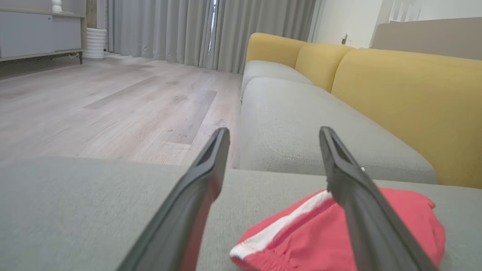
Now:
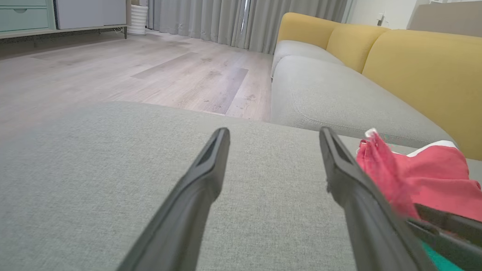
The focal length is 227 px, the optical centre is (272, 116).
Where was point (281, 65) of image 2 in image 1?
[250, 89]
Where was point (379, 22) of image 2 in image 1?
[343, 41]
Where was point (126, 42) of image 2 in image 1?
[82, 68]
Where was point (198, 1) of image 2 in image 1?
[162, 23]
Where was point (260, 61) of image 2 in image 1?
[230, 81]
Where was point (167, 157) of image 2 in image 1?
[82, 256]
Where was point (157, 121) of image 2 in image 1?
[82, 191]
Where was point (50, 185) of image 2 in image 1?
out of view
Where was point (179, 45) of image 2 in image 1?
[142, 68]
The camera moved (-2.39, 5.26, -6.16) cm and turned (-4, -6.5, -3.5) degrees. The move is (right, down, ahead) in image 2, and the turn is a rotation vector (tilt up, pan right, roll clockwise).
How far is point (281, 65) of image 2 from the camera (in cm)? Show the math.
Match in image 1: (250, 89)
Lens distortion: small
Without the rotation = (250, 89) rotated by (4, 6.5, 3.5) degrees = (278, 72)
Disparity in y = 72 - 65 = 7 px, too small to triangulate
Estimated depth ≈ 134.0 cm
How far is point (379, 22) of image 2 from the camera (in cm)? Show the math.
Match in image 1: (343, 41)
Lens distortion: small
Without the rotation = (343, 41) rotated by (4, 6.5, 3.5) degrees = (380, 25)
Disparity in y = 25 - 22 = 3 px, too small to triangulate
Estimated depth ≈ 218.0 cm
